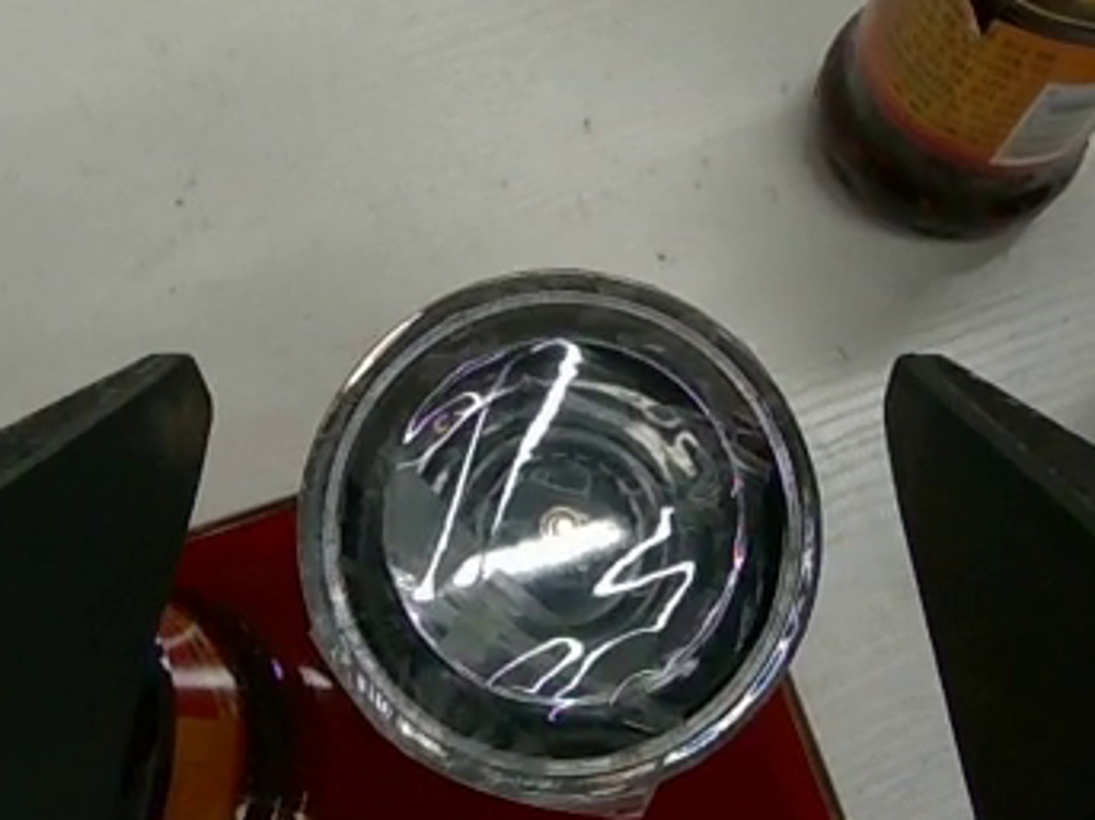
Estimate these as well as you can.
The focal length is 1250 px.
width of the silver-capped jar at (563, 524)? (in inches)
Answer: 2.5 in
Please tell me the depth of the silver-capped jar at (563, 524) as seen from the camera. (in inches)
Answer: 5.8 in
